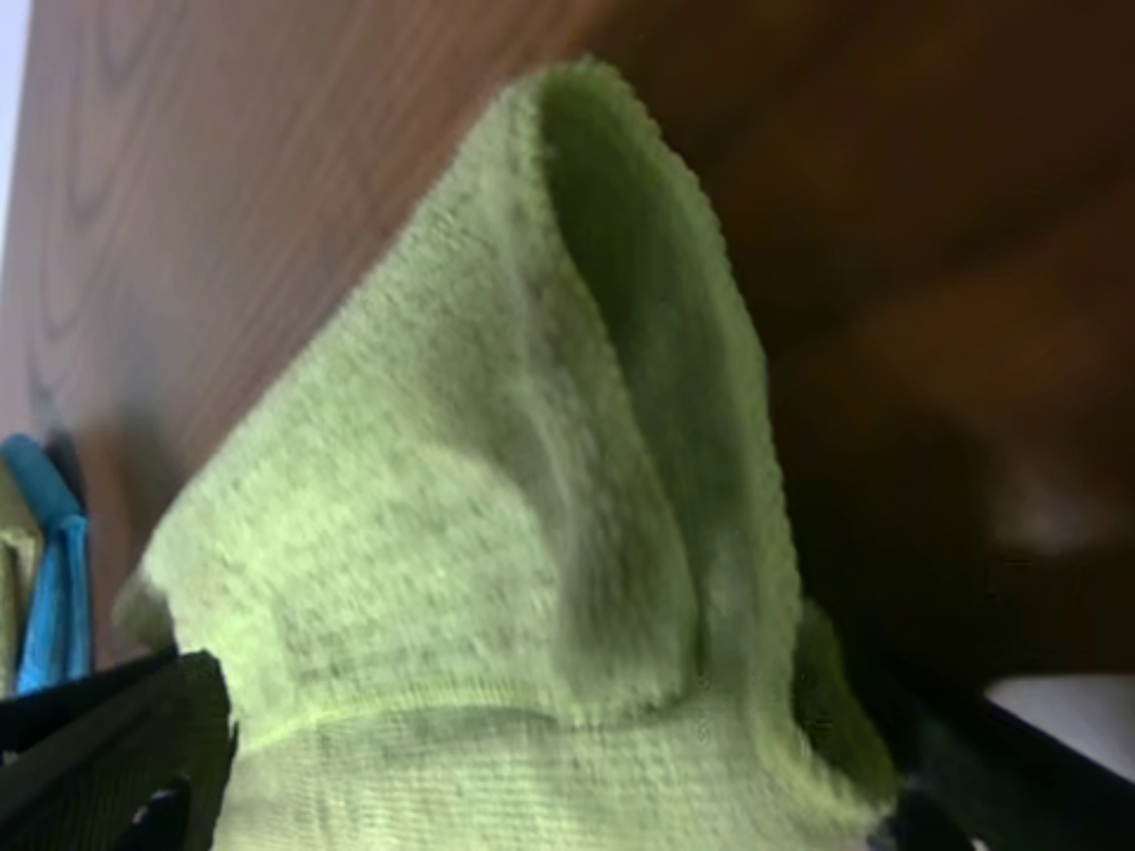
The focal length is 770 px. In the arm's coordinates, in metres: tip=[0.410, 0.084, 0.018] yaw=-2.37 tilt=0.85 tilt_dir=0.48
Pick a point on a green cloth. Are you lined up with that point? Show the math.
Green cloth: pixel (469, 559)
Going straight down, the gripper lands at: (577, 675)
Offset right in the image ≈ -0.028 m
Offset up in the image ≈ 0.006 m
Image right, in the arm's axes = (cos(yaw), sin(yaw)) = (cos(-2.37), sin(-2.37)) = (-0.717, -0.697)
Image up, in the arm's axes = (-sin(yaw), cos(yaw)) = (0.697, -0.717)
Move = offset right * image right + offset up * image up = -0.028 * (-0.717, -0.697) + 0.006 * (0.697, -0.717) = (0.024, 0.015) m
Goal = tip + move = (0.410, 0.084) + (0.024, 0.015) = (0.434, 0.099) m
Distance to move = sqrt(0.024^2 + 0.015^2) = 0.028 m
Lined up (within 0.02 m)? 0.028 >= 0.02, so no
